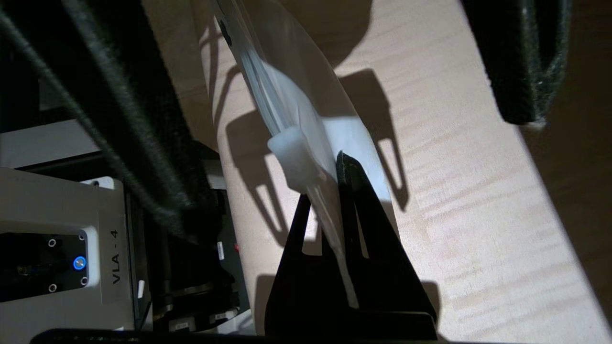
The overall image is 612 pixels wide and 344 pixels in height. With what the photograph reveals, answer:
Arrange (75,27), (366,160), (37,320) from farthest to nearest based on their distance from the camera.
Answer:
(37,320) → (366,160) → (75,27)

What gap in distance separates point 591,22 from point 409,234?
7.92 inches

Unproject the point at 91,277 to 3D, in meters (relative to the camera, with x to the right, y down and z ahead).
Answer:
(-0.221, 0.110, 0.318)

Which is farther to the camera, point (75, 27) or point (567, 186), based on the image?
point (567, 186)

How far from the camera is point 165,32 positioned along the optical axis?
3.866ft

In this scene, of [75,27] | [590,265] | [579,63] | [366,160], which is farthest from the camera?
[579,63]

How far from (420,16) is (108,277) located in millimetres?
392

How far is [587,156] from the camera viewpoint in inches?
7.86

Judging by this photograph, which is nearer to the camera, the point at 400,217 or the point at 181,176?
the point at 181,176

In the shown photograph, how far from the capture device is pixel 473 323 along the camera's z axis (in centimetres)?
18.5

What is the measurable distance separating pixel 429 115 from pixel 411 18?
0.08m

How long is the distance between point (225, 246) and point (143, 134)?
27.84 inches

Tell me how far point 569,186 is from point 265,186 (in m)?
0.20

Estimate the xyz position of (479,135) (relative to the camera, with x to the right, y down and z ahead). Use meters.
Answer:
(0.118, -0.024, 0.210)

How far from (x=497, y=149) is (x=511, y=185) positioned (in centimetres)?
2.5

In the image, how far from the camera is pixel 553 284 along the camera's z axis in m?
0.18

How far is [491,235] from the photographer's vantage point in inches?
7.67

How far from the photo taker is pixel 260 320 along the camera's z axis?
0.668 ft

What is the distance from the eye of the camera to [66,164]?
1.270 feet

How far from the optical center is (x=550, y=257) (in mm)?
189

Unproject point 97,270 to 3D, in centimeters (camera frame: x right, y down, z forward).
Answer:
(-21.7, 10.3, 32.3)

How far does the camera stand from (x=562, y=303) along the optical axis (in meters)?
0.18

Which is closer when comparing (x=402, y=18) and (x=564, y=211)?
(x=564, y=211)
